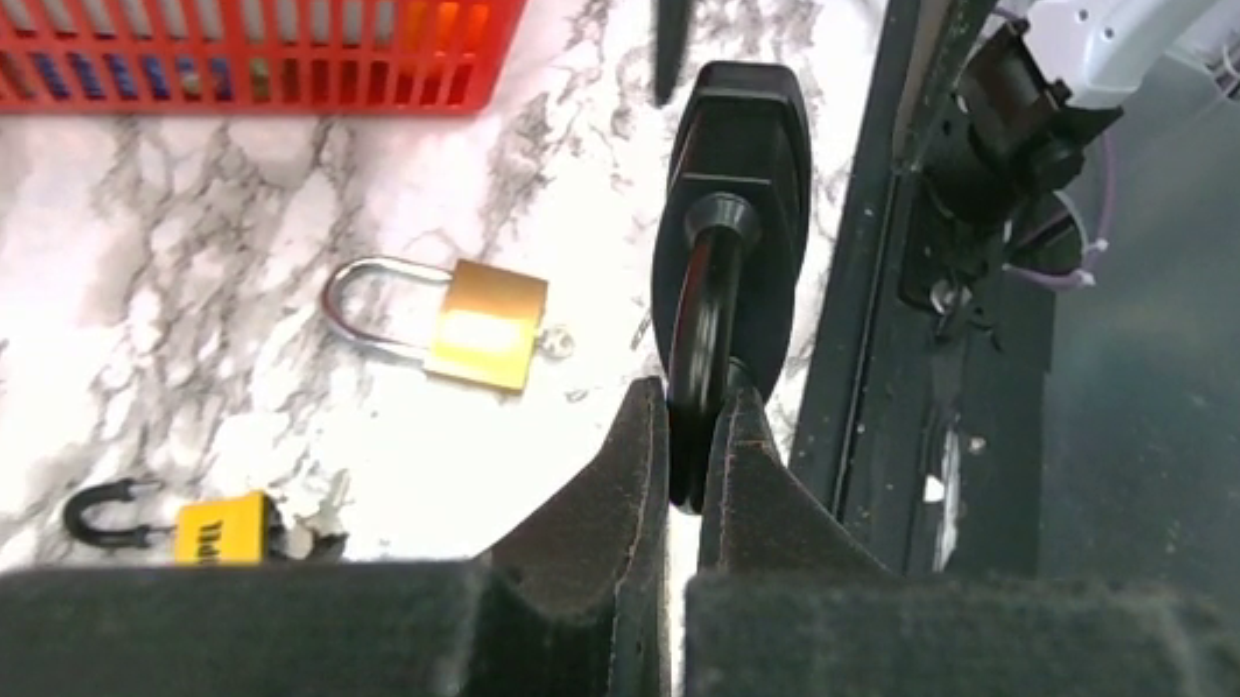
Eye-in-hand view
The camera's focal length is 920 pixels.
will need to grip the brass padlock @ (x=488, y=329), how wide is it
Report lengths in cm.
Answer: About 6.2 cm.
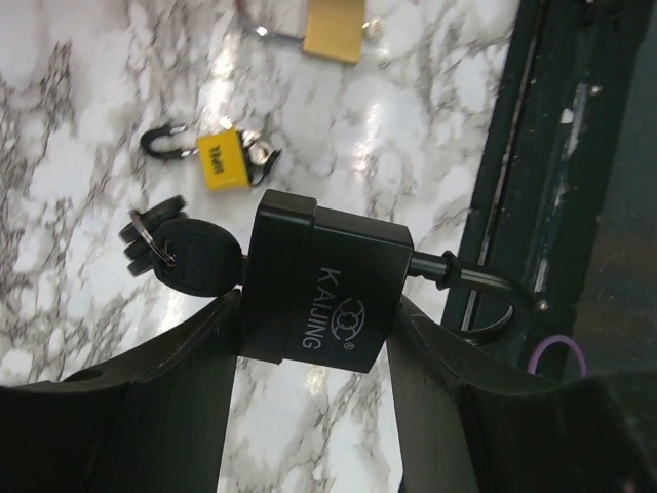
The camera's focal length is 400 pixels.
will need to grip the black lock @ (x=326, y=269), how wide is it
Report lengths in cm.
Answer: About 4.7 cm.
